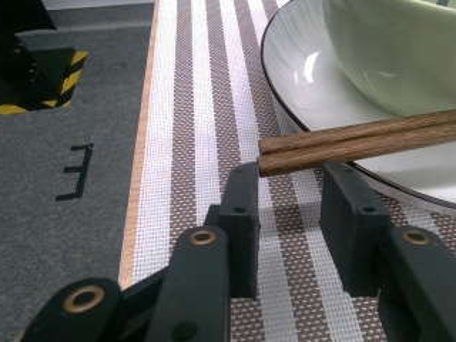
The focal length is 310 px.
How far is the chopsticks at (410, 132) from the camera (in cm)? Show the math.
True size: about 1.2 cm
Edges: (407, 116), (413, 149)
Apparent size = sqrt((413 - 407)^2 + (149 - 116)^2) = 34 px
Distance = focal length * true size / apparent size = 310 * 1.2 / 34 = 10.9 cm
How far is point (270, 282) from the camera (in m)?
0.119
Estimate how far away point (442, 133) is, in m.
0.106
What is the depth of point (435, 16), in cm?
9.5
